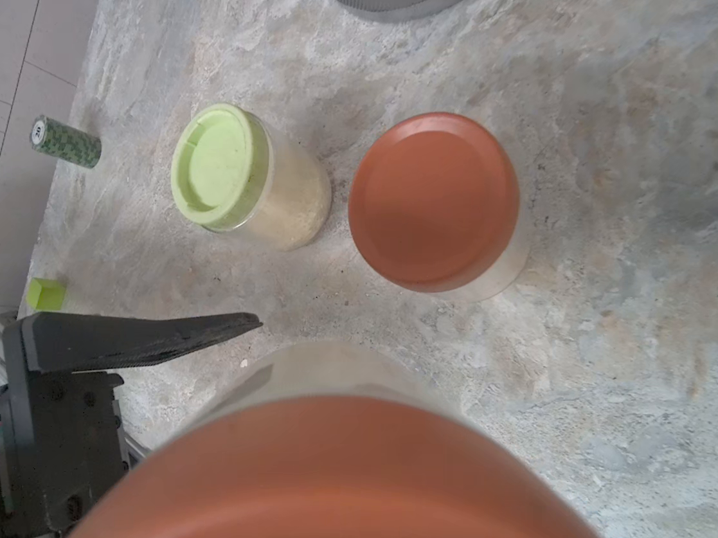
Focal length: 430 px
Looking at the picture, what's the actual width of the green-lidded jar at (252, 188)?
76 millimeters
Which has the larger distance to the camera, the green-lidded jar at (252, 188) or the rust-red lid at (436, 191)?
The green-lidded jar
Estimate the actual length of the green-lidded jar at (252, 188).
123 millimeters
